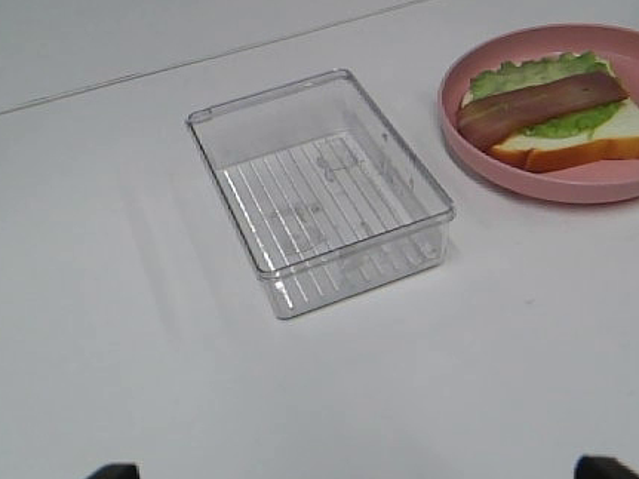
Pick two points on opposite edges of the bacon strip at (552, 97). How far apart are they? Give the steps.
True size ~ 12.6 cm
Endpoints: (459, 133), (611, 76)
Size in pixels = sqrt((611 - 459)**2 + (133 - 76)**2) = 162 px
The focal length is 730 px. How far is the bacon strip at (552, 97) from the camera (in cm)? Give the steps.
Depth = focal length * true size / size in pixels = 730 * 12.6 / 162 = 56.8 cm
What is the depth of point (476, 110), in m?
0.56
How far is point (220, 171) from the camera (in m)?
0.58
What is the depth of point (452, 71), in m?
0.60
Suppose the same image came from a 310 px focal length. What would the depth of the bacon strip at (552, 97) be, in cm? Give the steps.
Depth = focal length * true size / size in pixels = 310 * 12.6 / 162 = 24.1 cm
